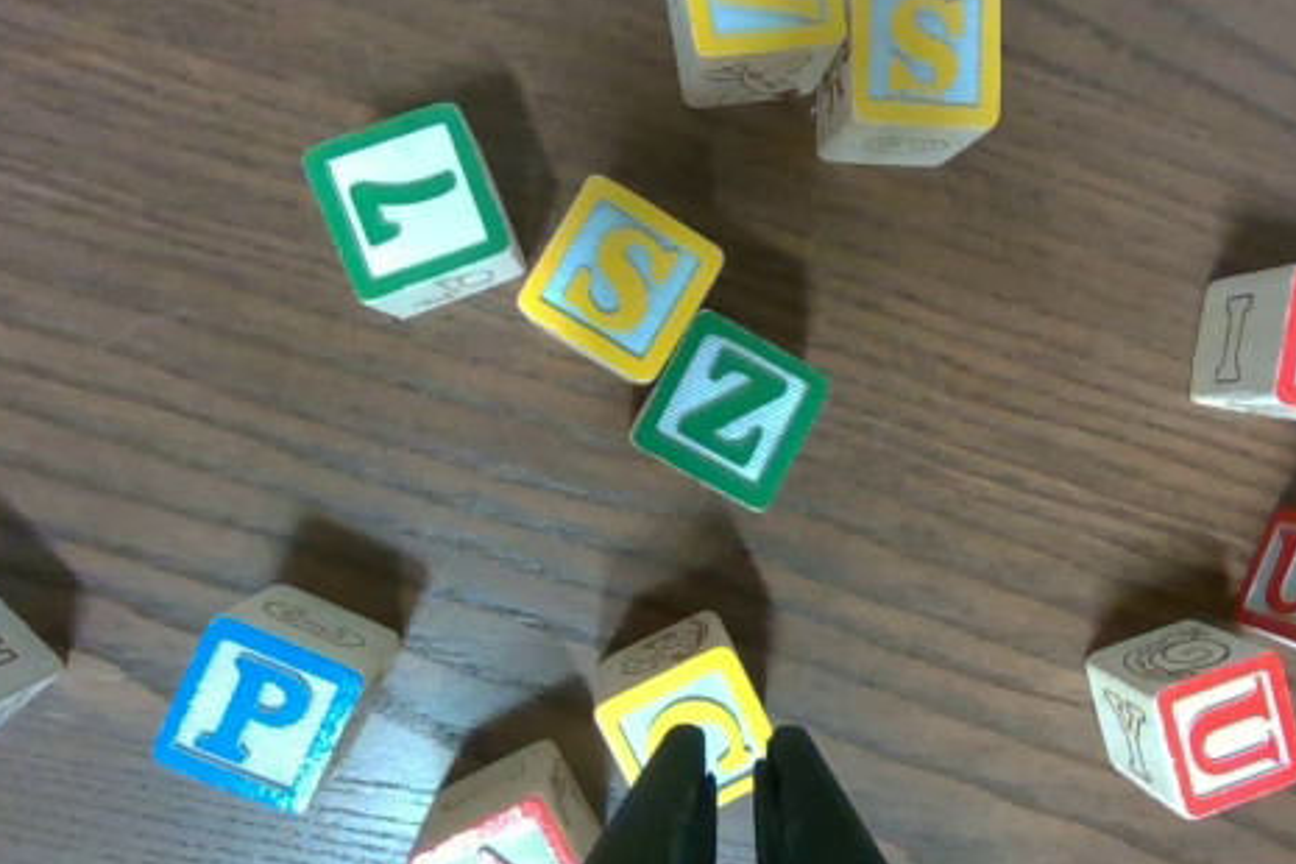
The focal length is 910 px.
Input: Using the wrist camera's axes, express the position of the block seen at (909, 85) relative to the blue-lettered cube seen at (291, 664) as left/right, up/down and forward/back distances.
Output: 0.116 m to the right; 0.111 m up; 0.009 m forward.
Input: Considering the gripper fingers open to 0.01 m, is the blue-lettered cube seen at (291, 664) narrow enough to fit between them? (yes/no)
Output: No.
